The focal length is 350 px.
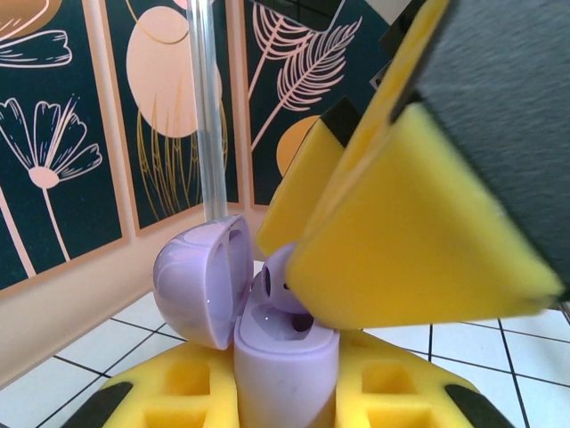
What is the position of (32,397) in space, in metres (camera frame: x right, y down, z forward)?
(-0.311, 0.225, 0.433)

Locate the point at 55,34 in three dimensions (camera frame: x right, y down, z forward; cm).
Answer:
(-32.6, -26.0, 49.9)

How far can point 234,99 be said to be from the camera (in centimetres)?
79.3

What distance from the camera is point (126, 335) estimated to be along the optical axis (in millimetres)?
546

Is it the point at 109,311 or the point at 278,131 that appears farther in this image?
the point at 278,131

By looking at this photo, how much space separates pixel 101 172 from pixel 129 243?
0.145 meters

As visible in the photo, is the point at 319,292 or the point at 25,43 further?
the point at 25,43

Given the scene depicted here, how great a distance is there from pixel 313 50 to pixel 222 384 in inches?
28.82

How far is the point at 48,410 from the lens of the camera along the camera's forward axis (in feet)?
1.356

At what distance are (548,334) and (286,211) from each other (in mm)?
573

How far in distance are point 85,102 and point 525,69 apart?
634 mm

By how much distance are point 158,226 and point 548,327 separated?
709 mm

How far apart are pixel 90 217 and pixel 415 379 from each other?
619 millimetres

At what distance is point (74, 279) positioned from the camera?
561mm

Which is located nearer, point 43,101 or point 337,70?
point 43,101

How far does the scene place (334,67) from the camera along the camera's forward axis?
69.0 centimetres

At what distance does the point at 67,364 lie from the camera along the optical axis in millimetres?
487

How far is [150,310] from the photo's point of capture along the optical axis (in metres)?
0.614

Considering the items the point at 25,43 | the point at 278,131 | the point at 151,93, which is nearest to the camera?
the point at 25,43

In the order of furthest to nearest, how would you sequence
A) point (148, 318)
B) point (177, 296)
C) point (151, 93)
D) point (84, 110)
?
point (151, 93) → point (148, 318) → point (84, 110) → point (177, 296)

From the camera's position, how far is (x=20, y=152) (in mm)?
472

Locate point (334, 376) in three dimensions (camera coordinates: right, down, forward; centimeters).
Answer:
(0.9, 2.9, 6.3)

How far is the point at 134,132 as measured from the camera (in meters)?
0.646
